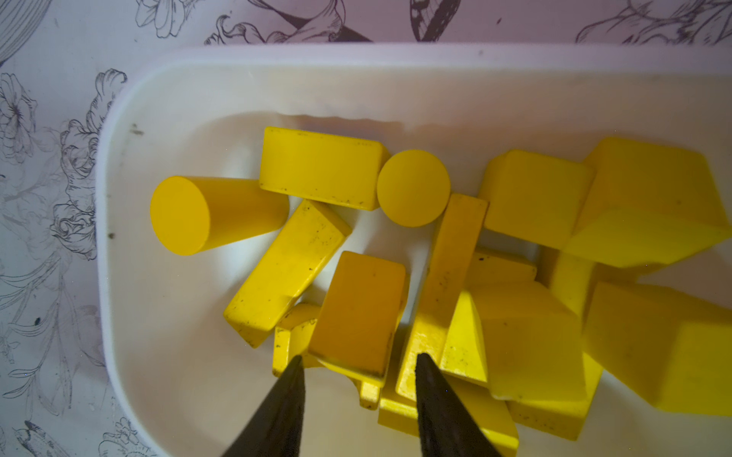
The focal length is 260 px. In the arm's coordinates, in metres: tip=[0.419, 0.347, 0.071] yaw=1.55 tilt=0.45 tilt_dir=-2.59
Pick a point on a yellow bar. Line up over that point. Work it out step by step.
Yellow bar: pixel (356, 312)
Where the gripper would land: (361, 370)
Offset right in the image ≈ -0.003 m
Offset up in the image ≈ 0.018 m
Image right, in the arm's axes = (cos(yaw), sin(yaw)) = (cos(1.55), sin(1.55)) = (0.021, 1.000)
Image up, in the arm's axes = (-sin(yaw), cos(yaw)) = (-1.000, 0.021)
Move = offset right × image right + offset up × image up = -0.003 × (0.021, 1.000) + 0.018 × (-1.000, 0.021) = (-0.018, -0.003) m
New position = tip + move = (0.419, 0.347) + (-0.018, -0.003) = (0.401, 0.344) m
Length of the move = √((-0.018)² + (-0.003)²) = 0.018 m
Lined up to begin with (within 0.02 m)? 0.018 < 0.02, so yes
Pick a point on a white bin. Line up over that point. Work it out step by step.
White bin: pixel (106, 237)
Where the gripper would land: (361, 370)
Offset right in the image ≈ -0.109 m
Offset up in the image ≈ 0.043 m
Image right, in the arm's axes = (cos(yaw), sin(yaw)) = (cos(1.55), sin(1.55)) = (0.021, 1.000)
Image up, in the arm's axes = (-sin(yaw), cos(yaw)) = (-1.000, 0.021)
Move = offset right × image right + offset up × image up = -0.109 × (0.021, 1.000) + 0.043 × (-1.000, 0.021) = (-0.045, -0.108) m
New position = tip + move = (0.419, 0.347) + (-0.045, -0.108) = (0.374, 0.239) m
Length of the move = √((-0.045)² + (-0.108)²) = 0.117 m
Lined up to begin with (within 0.02 m)? 0.117 ≥ 0.02, so no
